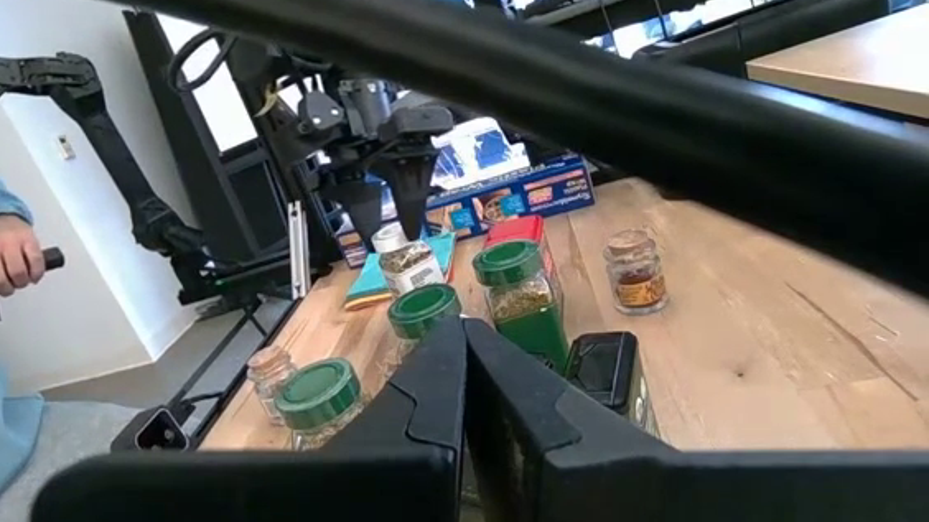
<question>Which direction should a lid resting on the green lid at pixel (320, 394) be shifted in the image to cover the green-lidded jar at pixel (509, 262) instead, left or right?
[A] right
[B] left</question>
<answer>A</answer>
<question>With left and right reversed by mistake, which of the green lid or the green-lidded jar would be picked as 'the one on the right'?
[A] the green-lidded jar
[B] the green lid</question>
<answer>B</answer>
